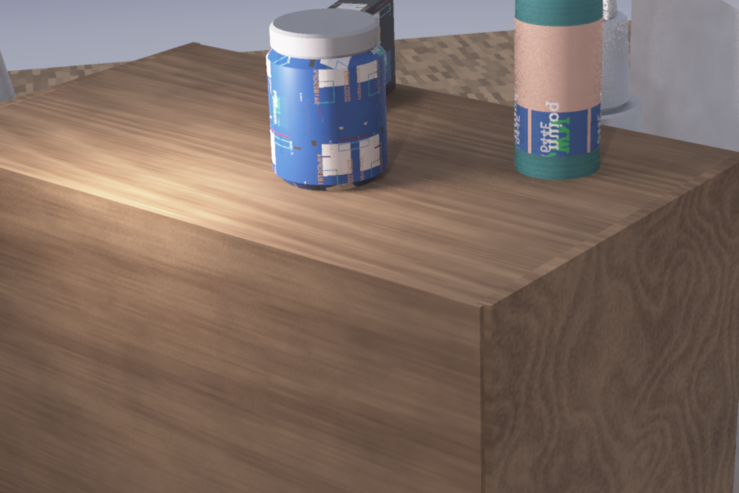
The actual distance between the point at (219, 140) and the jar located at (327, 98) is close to 14.6 centimetres.
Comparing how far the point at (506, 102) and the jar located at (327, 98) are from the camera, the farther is the point at (506, 102).
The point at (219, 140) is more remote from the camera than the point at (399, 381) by 20.8 centimetres.
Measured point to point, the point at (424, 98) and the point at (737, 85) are 38.3 centimetres apart.
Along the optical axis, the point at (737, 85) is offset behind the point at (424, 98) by 26.1 centimetres.
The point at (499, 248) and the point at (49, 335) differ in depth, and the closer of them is the point at (499, 248).
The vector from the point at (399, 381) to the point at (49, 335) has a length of 29.8 centimetres.
